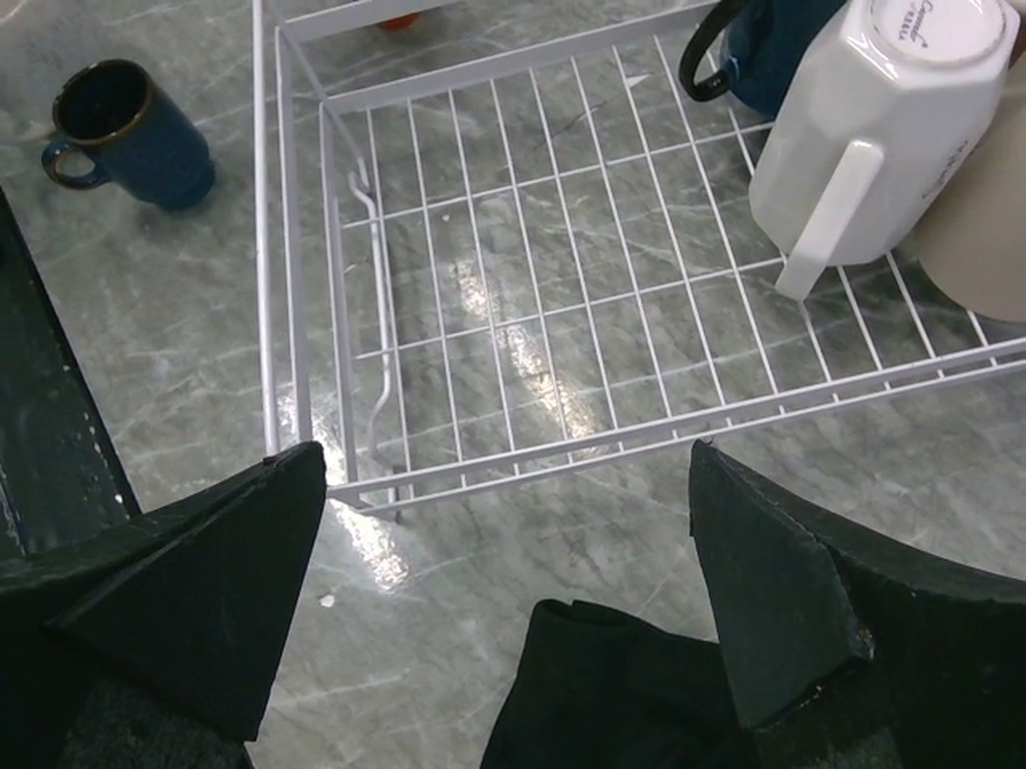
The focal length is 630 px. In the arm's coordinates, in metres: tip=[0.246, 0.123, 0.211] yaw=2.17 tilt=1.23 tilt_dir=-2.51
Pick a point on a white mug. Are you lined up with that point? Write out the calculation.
White mug: at (895, 88)
Going straight down, the gripper lands at: (562, 546)
Gap right in the image ≈ 0.135 m
Gap up in the image ≈ 0.145 m
Image right, in the arm's axes = (cos(yaw), sin(yaw)) = (cos(2.17), sin(2.17)) = (-0.564, 0.826)
Image up, in the arm's axes = (-sin(yaw), cos(yaw)) = (-0.826, -0.564)
Move = gap right × image right + gap up × image up = 0.135 × (-0.564, 0.826) + 0.145 × (-0.826, -0.564) = (-0.196, 0.030) m
Goal = tip + move = (0.246, 0.123) + (-0.196, 0.030) = (0.050, 0.153) m
Distance to move = √((-0.196)² + 0.030²) = 0.198 m
Lined up (within 0.02 m)? 0.198 ≥ 0.02, so no
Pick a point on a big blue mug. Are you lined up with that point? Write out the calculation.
Big blue mug: at (116, 119)
Going straight down, the gripper lands at: (562, 546)
Gap right in the image ≈ -0.283 m
Gap up in the image ≈ 0.267 m
Image right, in the arm's axes = (cos(yaw), sin(yaw)) = (cos(2.17), sin(2.17)) = (-0.564, 0.826)
Image up, in the arm's axes = (-sin(yaw), cos(yaw)) = (-0.826, -0.564)
Move = gap right × image right + gap up × image up = -0.283 × (-0.564, 0.826) + 0.267 × (-0.826, -0.564) = (-0.061, -0.384) m
Goal = tip + move = (0.246, 0.123) + (-0.061, -0.384) = (0.185, -0.261) m
Distance to move = √((-0.061)² + (-0.384)²) = 0.389 m
Lined up (within 0.02 m)? 0.389 ≥ 0.02, so no
